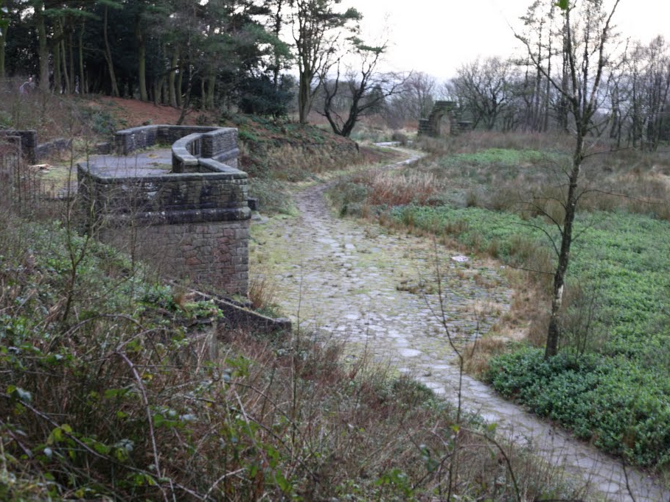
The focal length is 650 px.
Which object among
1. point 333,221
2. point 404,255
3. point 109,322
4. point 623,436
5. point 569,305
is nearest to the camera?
point 109,322

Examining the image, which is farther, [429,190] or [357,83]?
[357,83]

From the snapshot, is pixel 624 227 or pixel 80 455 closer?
pixel 80 455

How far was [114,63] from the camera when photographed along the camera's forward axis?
105ft

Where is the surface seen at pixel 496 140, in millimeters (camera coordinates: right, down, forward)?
(9845, -6723, 39910)

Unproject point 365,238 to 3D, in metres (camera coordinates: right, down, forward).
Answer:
(0.82, -0.34, 17.38)

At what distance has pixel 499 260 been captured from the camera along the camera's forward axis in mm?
15136

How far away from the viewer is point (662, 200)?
2043cm

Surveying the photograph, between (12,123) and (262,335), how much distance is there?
42.9ft

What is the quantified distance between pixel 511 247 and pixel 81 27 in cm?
2214

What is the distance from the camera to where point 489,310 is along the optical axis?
11.6 meters

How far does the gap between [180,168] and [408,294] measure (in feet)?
16.7

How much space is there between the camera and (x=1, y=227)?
582 cm

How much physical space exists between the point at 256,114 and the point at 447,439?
30.2 m

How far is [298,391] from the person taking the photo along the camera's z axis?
479 centimetres

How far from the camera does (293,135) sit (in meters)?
30.8

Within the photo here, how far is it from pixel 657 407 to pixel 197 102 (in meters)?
28.6

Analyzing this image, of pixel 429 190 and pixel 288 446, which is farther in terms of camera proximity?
pixel 429 190

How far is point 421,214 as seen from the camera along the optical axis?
63.7ft

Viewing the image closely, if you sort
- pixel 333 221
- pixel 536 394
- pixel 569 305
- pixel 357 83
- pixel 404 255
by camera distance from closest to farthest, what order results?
1. pixel 536 394
2. pixel 569 305
3. pixel 404 255
4. pixel 333 221
5. pixel 357 83

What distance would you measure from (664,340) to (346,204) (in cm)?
1320

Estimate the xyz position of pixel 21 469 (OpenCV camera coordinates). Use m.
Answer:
(-1.24, 0.87, 2.56)

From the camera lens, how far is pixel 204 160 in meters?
12.8
